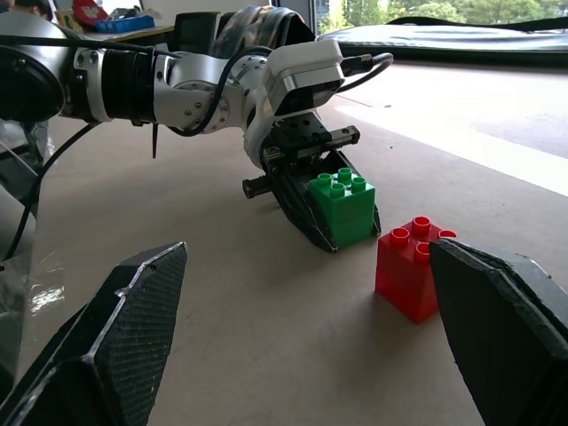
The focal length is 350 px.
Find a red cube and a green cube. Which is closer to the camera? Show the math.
Red cube: pixel (410, 276), depth ≈ 16.8 cm
Green cube: pixel (344, 209), depth ≈ 21.5 cm
Comparison: 16.8 < 21.5
Answer: red cube
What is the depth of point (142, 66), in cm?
28.4
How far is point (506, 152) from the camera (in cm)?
30.3
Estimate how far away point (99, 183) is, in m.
0.347
